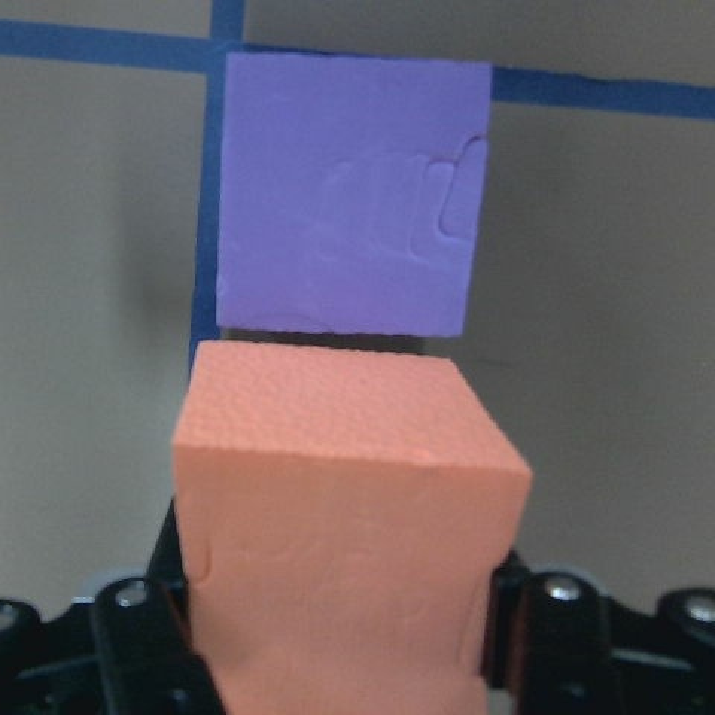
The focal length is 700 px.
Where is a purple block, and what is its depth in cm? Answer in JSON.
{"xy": [350, 192], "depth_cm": 15.5}
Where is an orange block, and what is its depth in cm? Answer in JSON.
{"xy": [344, 522], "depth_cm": 11.7}
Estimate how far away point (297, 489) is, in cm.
11.5
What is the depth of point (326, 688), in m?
0.127
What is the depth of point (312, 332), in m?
0.172
